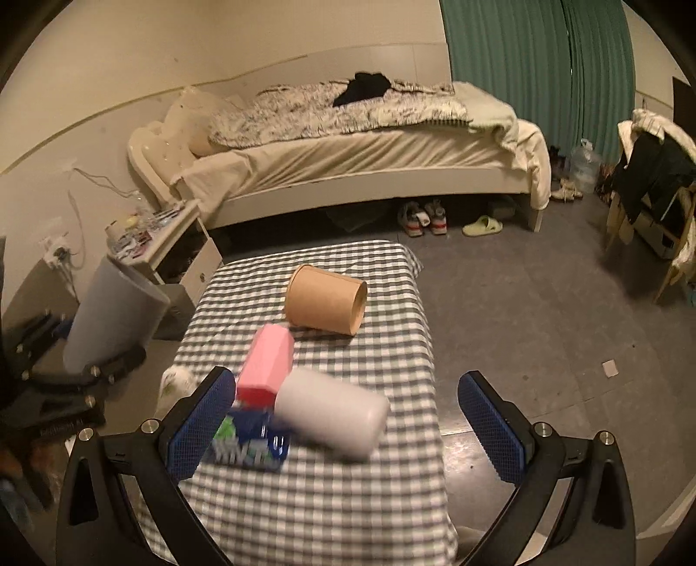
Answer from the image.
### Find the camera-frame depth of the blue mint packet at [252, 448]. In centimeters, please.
21.3 cm

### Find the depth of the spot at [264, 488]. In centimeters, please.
22.8 cm

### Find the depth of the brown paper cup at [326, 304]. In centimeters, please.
32.2 cm

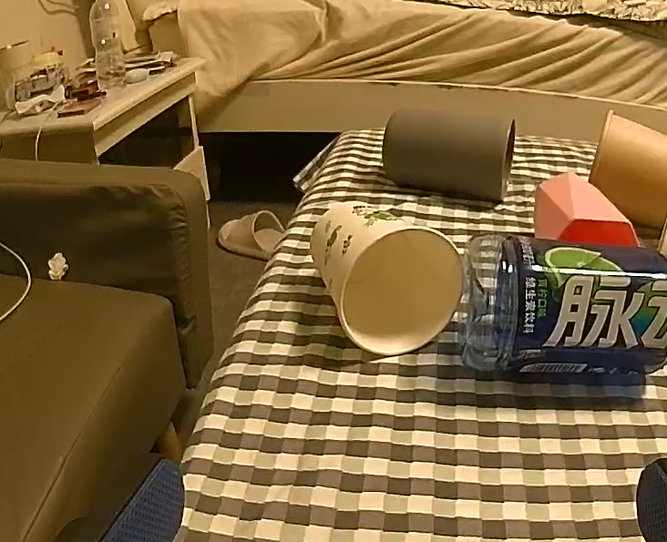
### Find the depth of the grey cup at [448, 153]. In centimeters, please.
42.5 cm

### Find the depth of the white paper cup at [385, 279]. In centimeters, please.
28.3 cm

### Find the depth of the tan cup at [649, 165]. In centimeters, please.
36.5 cm

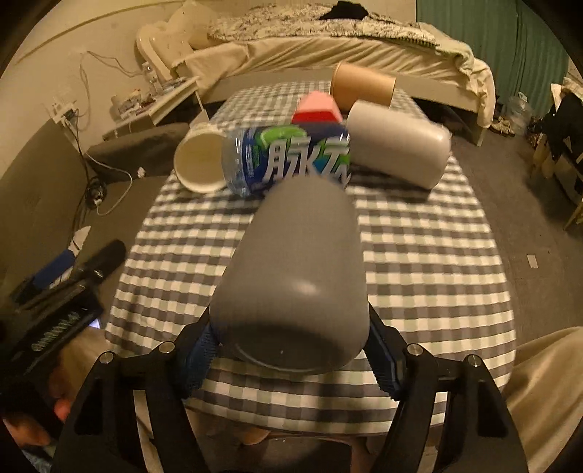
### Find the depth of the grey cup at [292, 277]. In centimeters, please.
8.1 cm

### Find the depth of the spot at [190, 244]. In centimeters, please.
20.0 cm

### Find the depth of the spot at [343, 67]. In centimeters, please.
24.3 cm

